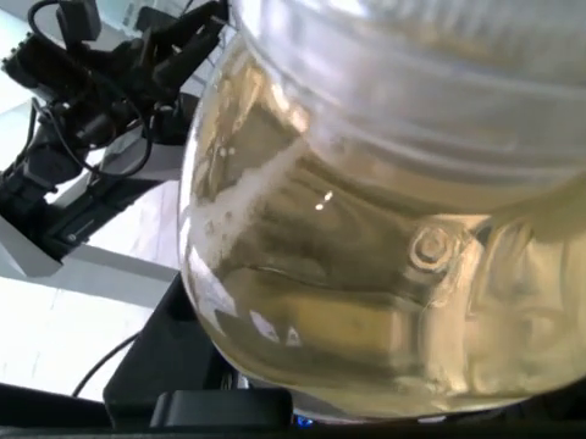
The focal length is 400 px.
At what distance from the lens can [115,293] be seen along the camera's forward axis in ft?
5.32

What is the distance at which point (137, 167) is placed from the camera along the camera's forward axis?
0.47 meters

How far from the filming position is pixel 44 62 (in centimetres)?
41.1

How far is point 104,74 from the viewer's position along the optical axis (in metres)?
0.43

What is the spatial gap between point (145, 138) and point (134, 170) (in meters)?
0.04

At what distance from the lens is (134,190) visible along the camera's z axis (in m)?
0.52

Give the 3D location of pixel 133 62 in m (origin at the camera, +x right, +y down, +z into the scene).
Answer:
(-0.168, -0.167, 0.432)

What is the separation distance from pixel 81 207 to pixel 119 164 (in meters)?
0.10

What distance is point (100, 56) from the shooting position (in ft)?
1.42

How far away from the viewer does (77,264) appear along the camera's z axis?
1.47 meters

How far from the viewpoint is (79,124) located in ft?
1.48

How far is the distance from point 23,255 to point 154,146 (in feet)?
0.82

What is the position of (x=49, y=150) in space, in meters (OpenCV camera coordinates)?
(-0.272, -0.078, 0.463)

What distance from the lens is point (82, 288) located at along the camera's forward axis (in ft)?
5.17

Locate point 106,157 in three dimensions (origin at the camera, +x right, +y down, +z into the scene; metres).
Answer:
(-0.220, -0.073, 0.487)

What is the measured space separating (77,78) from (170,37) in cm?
11.4

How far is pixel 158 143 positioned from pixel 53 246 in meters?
0.23
